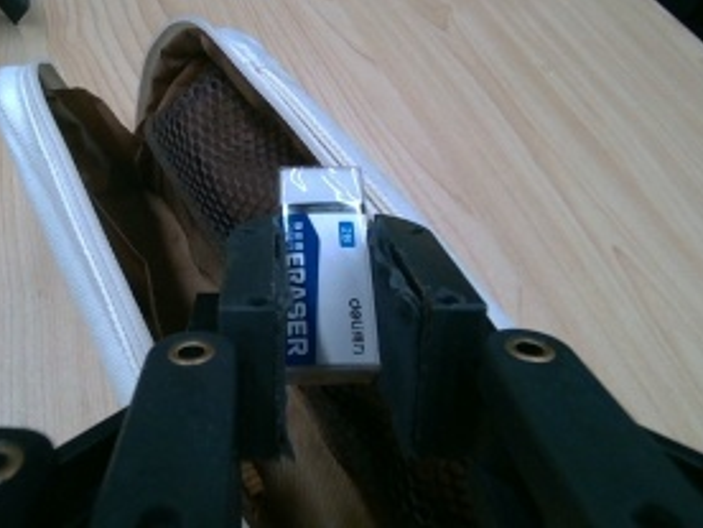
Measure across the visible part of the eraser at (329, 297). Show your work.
True size ~ 3.6 cm
Endpoints: (326, 169), (332, 371)
Size in the image = sqrt((332 - 326)**2 + (371 - 169)**2) = 202 px
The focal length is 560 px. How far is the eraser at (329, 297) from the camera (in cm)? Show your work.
Depth = focal length * true size / size in the image = 560 * 3.6 / 202 = 10.0 cm
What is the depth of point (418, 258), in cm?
8.2
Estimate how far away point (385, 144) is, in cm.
29.5
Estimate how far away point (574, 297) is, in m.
0.255
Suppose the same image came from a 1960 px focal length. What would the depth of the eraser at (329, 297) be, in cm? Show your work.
Depth = focal length * true size / size in the image = 1960 * 3.6 / 202 = 34.9 cm
